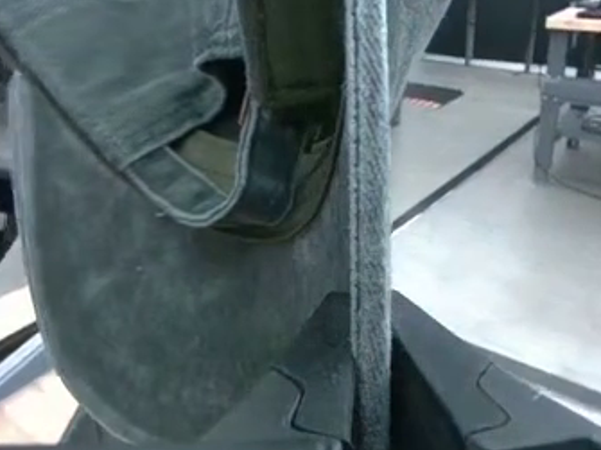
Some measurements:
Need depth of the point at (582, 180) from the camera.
The camera sees the point at (582, 180) at a depth of 3.03 m.
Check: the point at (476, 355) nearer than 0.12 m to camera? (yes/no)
Yes
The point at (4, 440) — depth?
In this image, the depth of the point at (4, 440) is roughly 0.57 m.
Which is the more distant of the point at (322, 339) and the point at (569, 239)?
Of the point at (322, 339) and the point at (569, 239), the more remote from the camera is the point at (569, 239).
